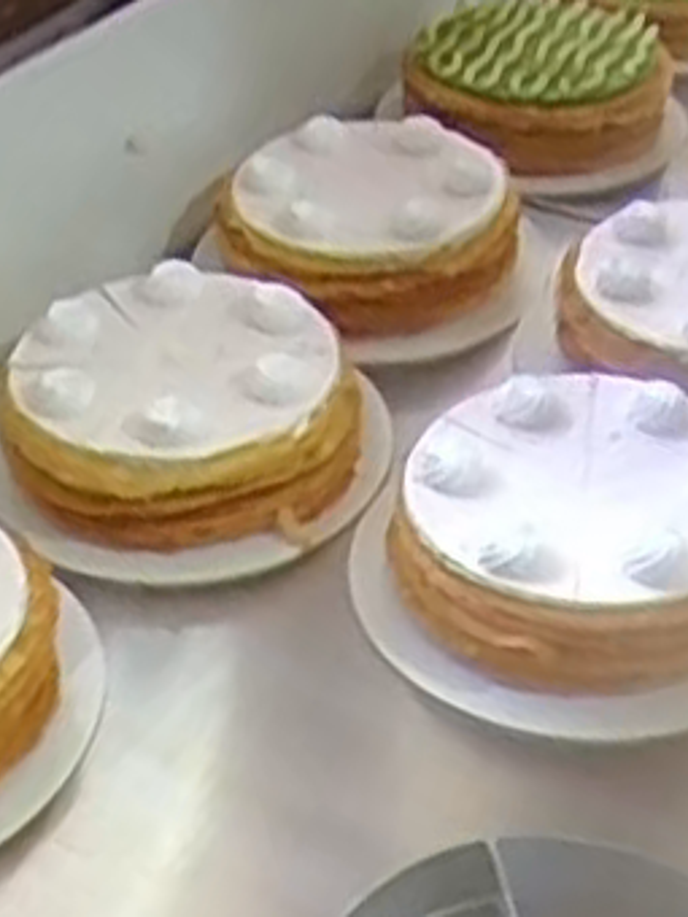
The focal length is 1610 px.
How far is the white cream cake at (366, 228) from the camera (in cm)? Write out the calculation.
Endpoints: (211, 228), (520, 228)
Real span ≈ 18.3 cm
Span in the image = 520 − 211 = 309 px
Depth = focal length × real span / span in the image = 1610 × 18.3 / 309 = 95.3 cm
